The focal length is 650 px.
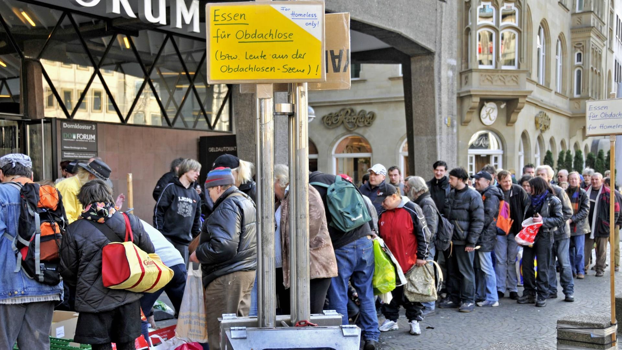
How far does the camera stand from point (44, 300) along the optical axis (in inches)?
186

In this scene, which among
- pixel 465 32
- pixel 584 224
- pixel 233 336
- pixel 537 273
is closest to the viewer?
pixel 233 336

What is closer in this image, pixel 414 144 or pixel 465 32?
pixel 414 144

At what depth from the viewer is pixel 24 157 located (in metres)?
4.88

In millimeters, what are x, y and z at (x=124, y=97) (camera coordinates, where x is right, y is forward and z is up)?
(-3427, 11844, 1418)

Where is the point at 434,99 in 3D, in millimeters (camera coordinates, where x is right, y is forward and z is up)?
(2560, 13336, 1563)

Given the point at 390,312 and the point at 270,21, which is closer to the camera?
the point at 270,21

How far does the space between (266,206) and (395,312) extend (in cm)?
443

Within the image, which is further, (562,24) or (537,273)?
(562,24)

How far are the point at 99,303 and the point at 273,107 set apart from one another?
2.02 m

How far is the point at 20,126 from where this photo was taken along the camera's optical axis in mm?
10172

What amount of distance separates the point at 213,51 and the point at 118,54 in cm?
883

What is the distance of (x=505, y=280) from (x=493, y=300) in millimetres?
979

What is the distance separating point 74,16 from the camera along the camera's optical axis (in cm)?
1088

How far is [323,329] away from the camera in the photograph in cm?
360

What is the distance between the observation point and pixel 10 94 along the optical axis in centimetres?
1004

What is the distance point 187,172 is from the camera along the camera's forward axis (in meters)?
8.15

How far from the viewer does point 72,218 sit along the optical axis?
21.1 feet

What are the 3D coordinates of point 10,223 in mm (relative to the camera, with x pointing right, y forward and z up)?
(-2151, 4625, -349)

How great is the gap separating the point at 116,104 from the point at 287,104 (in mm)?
8612

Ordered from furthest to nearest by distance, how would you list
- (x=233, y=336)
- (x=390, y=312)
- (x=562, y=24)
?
(x=562, y=24), (x=390, y=312), (x=233, y=336)

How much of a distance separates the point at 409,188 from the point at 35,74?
625 centimetres

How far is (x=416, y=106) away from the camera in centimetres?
1367
